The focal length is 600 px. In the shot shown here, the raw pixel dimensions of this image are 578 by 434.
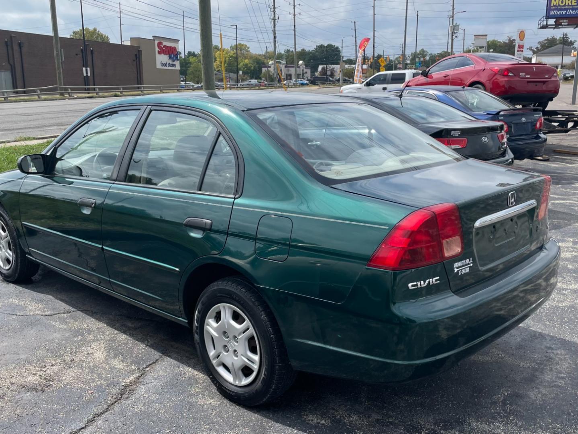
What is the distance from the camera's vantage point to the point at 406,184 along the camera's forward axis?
9.89 ft

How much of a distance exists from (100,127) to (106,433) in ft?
7.37

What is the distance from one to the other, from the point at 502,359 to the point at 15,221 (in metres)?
3.78

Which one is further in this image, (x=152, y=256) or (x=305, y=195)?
(x=152, y=256)

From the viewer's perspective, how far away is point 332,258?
2669 mm

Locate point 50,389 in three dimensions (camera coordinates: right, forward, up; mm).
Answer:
(-1348, 3363, -976)

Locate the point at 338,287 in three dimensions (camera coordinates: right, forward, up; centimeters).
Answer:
(22, 266, -31)

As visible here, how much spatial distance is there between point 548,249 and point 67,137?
11.3ft

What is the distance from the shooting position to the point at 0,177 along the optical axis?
506 centimetres

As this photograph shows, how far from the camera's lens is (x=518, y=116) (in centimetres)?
970

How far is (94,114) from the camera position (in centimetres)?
435

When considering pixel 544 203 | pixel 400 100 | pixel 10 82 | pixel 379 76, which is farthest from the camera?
pixel 10 82

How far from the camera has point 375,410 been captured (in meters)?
3.15

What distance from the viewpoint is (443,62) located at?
639 inches

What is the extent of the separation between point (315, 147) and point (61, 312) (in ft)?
8.09

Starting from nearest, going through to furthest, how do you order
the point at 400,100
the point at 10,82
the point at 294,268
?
the point at 294,268 → the point at 400,100 → the point at 10,82

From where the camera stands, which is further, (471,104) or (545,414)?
(471,104)

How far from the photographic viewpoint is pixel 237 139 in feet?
10.6

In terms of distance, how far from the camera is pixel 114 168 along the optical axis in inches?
153

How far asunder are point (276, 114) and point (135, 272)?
1.30m

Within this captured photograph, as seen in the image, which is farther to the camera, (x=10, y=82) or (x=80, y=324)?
(x=10, y=82)

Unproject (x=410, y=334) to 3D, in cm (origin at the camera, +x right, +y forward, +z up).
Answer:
(52, 257, -50)

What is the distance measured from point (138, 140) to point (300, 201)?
1455 mm
